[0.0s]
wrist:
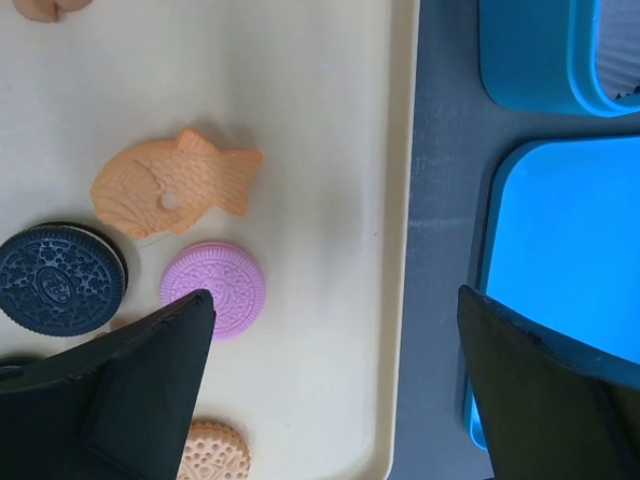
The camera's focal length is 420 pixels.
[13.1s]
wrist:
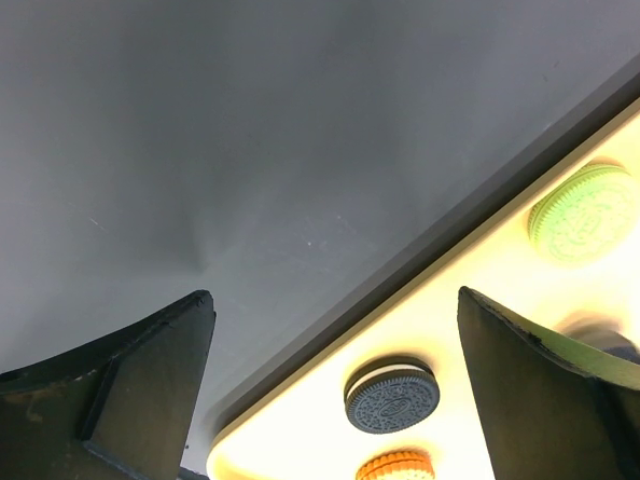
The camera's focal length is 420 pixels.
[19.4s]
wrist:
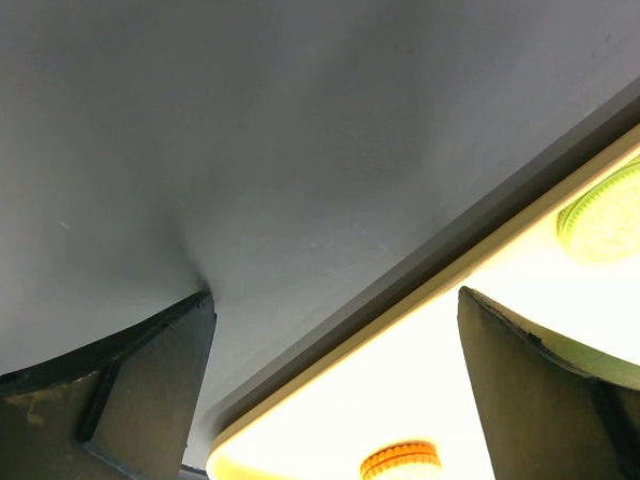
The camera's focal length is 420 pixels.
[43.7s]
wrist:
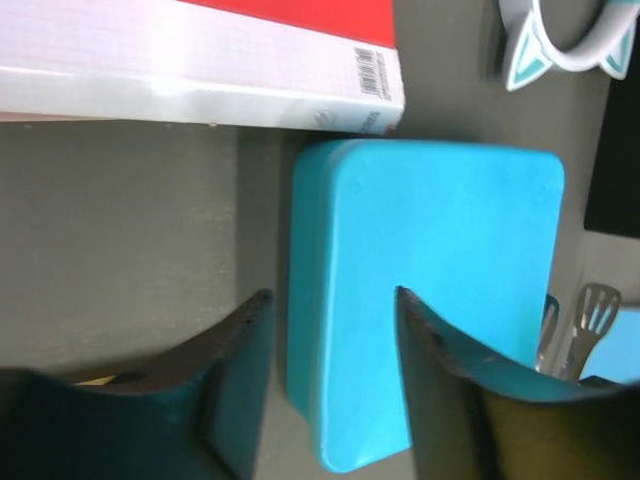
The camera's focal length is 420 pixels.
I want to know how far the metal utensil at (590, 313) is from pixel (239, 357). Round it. Looks like 49 cm.
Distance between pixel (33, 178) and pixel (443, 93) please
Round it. My estimate is 25 cm.
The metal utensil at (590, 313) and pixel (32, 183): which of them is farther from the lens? the metal utensil at (590, 313)
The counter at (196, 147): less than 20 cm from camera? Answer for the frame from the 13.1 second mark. yes
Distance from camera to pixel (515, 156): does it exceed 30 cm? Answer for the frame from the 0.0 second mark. no
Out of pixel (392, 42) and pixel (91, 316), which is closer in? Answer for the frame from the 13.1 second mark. Pixel (392, 42).
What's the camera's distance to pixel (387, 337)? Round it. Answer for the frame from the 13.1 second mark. Its depth is about 19 cm.
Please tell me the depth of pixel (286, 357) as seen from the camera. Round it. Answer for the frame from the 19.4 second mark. It's 18 cm away.
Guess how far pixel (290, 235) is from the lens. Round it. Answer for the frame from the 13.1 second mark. It's 16 cm away.
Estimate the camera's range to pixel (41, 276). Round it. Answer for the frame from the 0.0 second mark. I'd estimate 16 cm.
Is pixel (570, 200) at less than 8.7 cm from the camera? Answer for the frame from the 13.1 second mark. no
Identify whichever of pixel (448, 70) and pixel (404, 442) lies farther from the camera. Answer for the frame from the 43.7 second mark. Pixel (448, 70), it's more distant.
